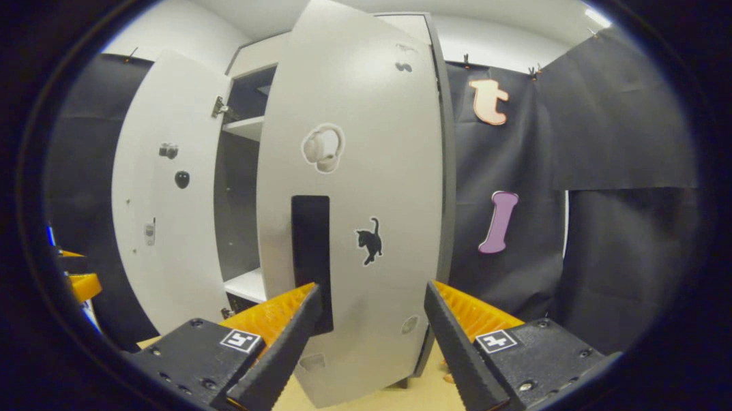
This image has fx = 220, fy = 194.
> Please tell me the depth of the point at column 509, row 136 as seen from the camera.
73.9 cm.
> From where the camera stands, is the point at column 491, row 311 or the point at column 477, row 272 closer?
The point at column 491, row 311.
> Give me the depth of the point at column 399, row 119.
26.0 cm.
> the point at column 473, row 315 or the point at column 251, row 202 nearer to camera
The point at column 473, row 315.
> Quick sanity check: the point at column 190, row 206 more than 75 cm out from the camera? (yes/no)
No.
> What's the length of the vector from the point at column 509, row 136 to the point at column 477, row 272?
67.2 cm.
